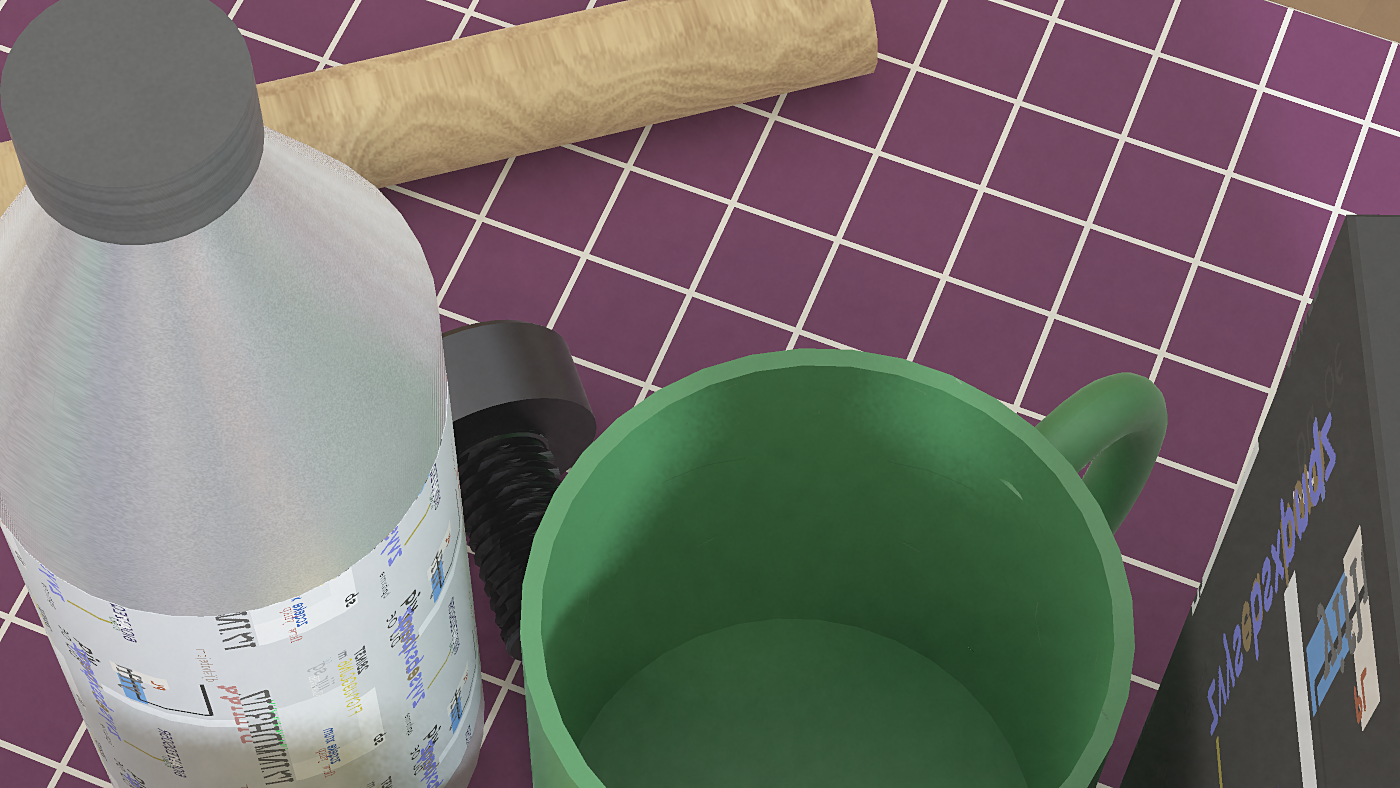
deeper of the mug at (837, 583) and the spot at (165, 234): the mug at (837, 583)
deeper of the bottle at (225, 424) and the spot at (856, 753): the spot at (856, 753)
deeper of the spot at (153, 365) and the spot at (1214, 412): the spot at (1214, 412)
deeper of the spot at (1239, 537) and the spot at (743, 86): the spot at (743, 86)
the spot at (1028, 586) depth from viewpoint: 0.479 m
Euclidean distance the bottle at (225, 424) to the mug at (837, 583): 0.166 m
range the spot at (165, 234) to the spot at (1028, 586): 0.176 m
the spot at (1214, 412) → the spot at (153, 365) length: 0.251 m
